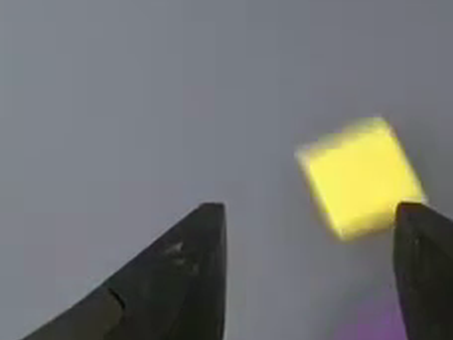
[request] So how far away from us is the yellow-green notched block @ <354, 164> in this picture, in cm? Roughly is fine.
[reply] 20
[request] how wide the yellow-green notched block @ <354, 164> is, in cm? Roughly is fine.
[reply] 3
